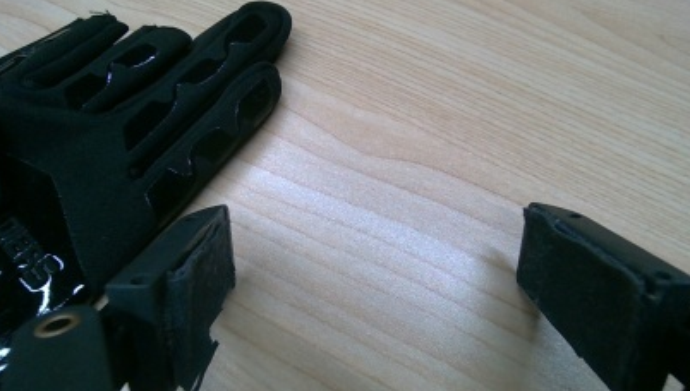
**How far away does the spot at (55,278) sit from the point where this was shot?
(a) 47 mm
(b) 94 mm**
b

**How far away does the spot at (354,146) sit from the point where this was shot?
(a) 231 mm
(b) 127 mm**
b

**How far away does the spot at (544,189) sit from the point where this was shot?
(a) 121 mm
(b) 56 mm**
a

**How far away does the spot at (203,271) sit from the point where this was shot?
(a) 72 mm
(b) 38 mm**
a

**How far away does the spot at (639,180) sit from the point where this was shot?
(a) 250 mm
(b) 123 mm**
b

